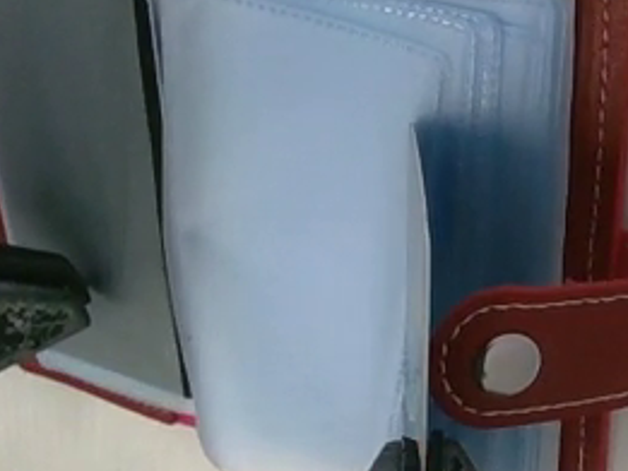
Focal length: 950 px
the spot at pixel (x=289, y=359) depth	18cm
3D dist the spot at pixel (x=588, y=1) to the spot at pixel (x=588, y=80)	1cm
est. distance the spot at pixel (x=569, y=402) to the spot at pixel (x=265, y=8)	8cm
